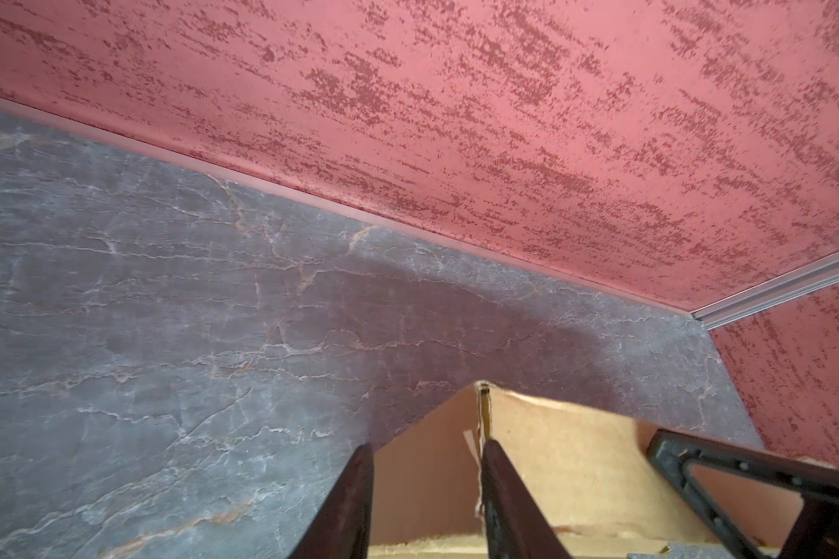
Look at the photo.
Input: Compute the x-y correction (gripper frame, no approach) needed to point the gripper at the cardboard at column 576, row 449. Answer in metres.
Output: It's 0.067 metres to the right and 0.041 metres down.
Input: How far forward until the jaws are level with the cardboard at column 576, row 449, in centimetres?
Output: The cardboard at column 576, row 449: 3.2 centimetres.
